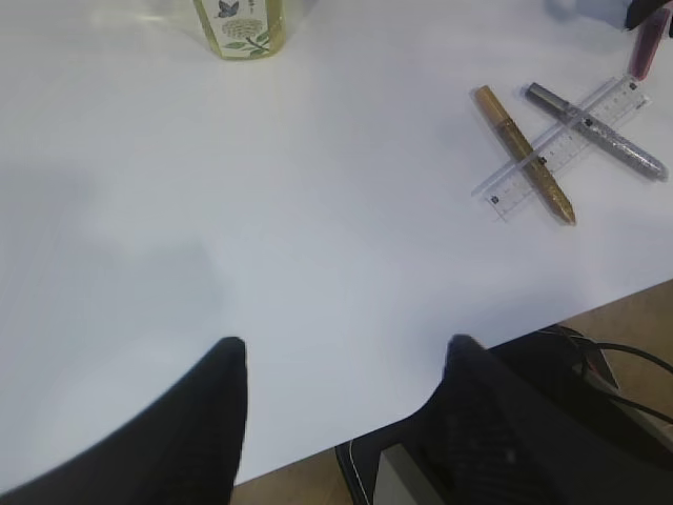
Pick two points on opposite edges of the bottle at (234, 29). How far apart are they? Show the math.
True size ≈ 5.9 cm
Opposite edges: (204, 29), (284, 29)
Size in pixels = 284 - 204 = 80 px
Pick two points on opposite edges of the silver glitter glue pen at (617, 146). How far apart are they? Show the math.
True size ≈ 12.9 cm
Opposite edges: (529, 87), (667, 179)
Size in pixels = √((667 - 529)² + (179 - 87)²) = 166 px
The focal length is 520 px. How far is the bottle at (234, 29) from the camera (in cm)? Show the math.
Depth = focal length × true size / size in pixels = 520 × 5.9 / 80 = 38.4 cm
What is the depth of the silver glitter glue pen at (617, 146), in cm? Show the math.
Depth = focal length × true size / size in pixels = 520 × 12.9 / 166 = 40.4 cm
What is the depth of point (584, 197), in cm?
41.2
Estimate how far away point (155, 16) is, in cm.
41.9
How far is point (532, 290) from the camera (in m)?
0.398
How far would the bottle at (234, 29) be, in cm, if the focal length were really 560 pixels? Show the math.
Depth = focal length × true size / size in pixels = 560 × 5.9 / 80 = 41.3 cm
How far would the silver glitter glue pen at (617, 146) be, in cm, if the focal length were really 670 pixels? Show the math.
Depth = focal length × true size / size in pixels = 670 × 12.9 / 166 = 52.1 cm
